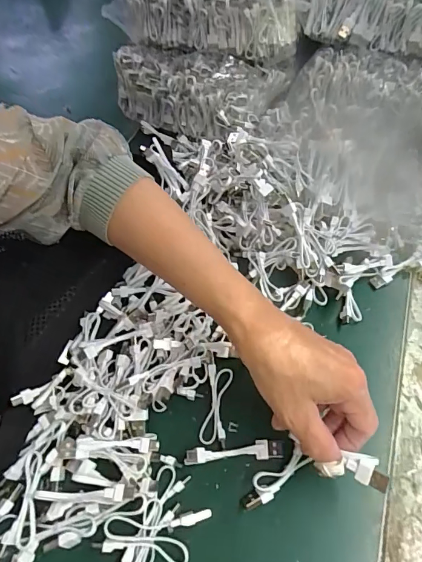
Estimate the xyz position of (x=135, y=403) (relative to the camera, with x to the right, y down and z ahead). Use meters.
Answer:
(-0.060, 0.098, 0.342)

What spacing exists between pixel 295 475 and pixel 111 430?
0.153 m

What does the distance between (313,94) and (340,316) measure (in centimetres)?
24.4

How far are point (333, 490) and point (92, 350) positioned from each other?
22.8cm

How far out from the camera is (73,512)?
32.5 cm

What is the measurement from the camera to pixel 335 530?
0.318 meters

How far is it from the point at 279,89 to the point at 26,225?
1.290 ft

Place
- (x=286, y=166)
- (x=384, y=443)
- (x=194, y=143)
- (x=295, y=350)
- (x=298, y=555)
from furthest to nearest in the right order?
(x=194, y=143) > (x=286, y=166) > (x=384, y=443) > (x=298, y=555) > (x=295, y=350)

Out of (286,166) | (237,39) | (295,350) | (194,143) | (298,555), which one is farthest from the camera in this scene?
(194,143)

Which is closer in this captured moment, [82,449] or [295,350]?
[295,350]

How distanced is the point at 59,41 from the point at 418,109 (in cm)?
203.8

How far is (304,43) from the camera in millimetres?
511

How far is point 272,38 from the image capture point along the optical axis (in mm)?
451

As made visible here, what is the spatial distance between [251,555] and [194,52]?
0.524m

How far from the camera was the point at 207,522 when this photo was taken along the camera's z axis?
0.324 meters

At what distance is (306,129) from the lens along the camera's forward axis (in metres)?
0.411

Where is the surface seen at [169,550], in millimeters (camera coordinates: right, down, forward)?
(-29, 190, 309)

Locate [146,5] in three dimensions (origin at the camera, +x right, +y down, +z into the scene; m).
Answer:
(-0.079, -0.341, 0.473)

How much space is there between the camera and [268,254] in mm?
420

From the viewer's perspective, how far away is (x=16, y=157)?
268 mm

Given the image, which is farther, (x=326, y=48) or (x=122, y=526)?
(x=326, y=48)

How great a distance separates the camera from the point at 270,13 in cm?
43.6

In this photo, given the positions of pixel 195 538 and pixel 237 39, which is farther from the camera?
pixel 237 39
